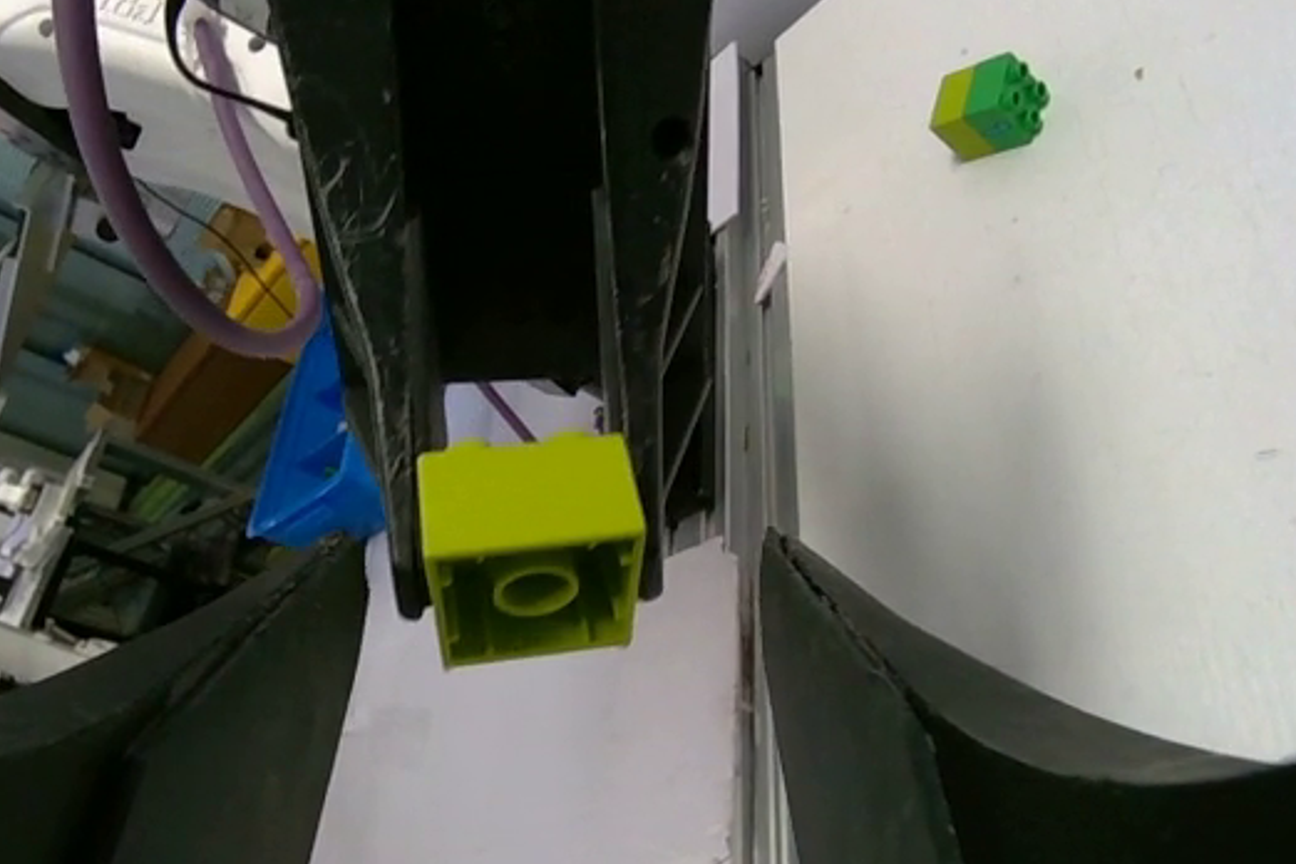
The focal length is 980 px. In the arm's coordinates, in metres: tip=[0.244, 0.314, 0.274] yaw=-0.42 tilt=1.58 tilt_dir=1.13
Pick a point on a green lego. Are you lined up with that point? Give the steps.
Green lego: at (535, 527)
Where the gripper would land, going straight down: (562, 550)
Offset right in the picture ≈ 0.004 m
Offset up in the picture ≈ -0.002 m
Picture right, in the arm's axes = (cos(yaw), sin(yaw)) = (cos(-0.42), sin(-0.42)) = (0.913, -0.408)
Picture up, in the arm's axes = (-sin(yaw), cos(yaw)) = (0.408, 0.913)
Move = offset right · picture right + offset up · picture up = 0.004 · (0.913, -0.408) + (-0.002) · (0.408, 0.913) = (0.003, -0.003) m
Target = tip + move = (0.244, 0.314) + (0.003, -0.003) = (0.247, 0.311) m
Distance to move = √(0.003² + (-0.003)²) = 0.004 m
Lined up (within 0.02 m)? 0.004 < 0.02, so yes
